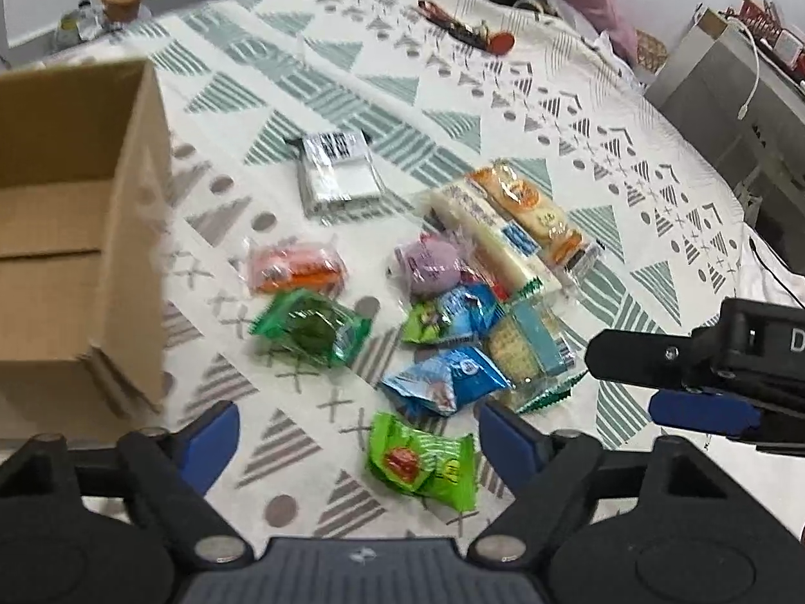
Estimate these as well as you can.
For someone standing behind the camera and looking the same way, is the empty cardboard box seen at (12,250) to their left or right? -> Left.
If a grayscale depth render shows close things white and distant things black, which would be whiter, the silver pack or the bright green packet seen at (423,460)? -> The bright green packet.
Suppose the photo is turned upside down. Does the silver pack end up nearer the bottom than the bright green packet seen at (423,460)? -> Yes.
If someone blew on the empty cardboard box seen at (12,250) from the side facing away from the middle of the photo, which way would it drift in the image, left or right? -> Right.
